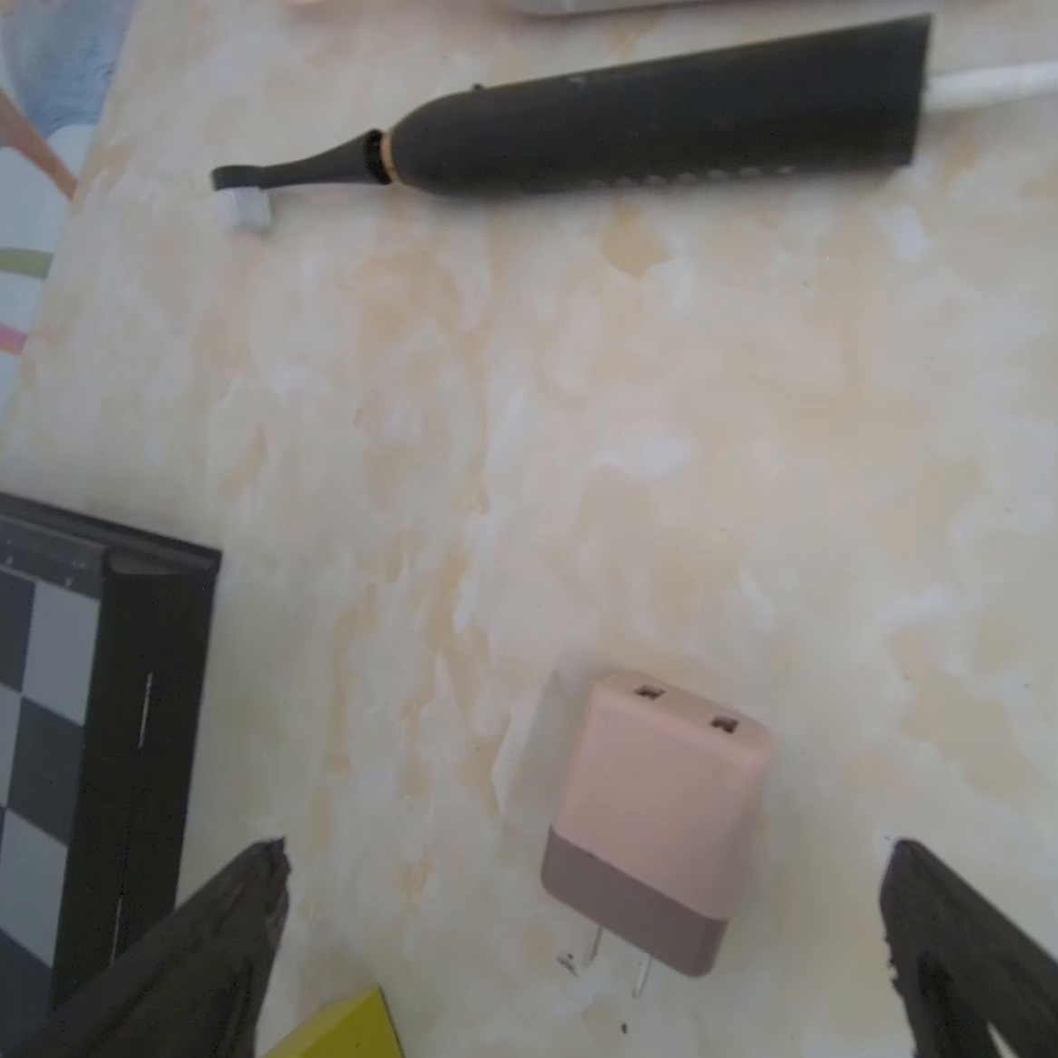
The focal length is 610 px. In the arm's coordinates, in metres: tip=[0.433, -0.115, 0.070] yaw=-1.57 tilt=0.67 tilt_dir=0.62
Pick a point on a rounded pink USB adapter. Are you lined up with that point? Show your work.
Rounded pink USB adapter: pixel (671, 760)
Going straight down, the gripper lands at: (655, 805)
Gap right in the image ~ 0.004 m
Gap up in the image ~ 0.009 m
Image right, in the arm's axes = (cos(yaw), sin(yaw)) = (cos(-1.57), sin(-1.57)) = (0.001, -1.000)
Image up, in the arm's axes = (-sin(yaw), cos(yaw)) = (1.000, 0.001)
Move = gap right * image right + gap up * image up = 0.004 * (0.001, -1.000) + 0.009 * (1.000, 0.001) = (0.009, -0.004) m
New position = tip + move = (0.433, -0.115) + (0.009, -0.004) = (0.442, -0.119) m
Length of the move = sqrt(0.009**2 + (-0.004)**2) = 0.010 m
Lined up (within 0.02 m)? 0.010 < 0.02, so yes
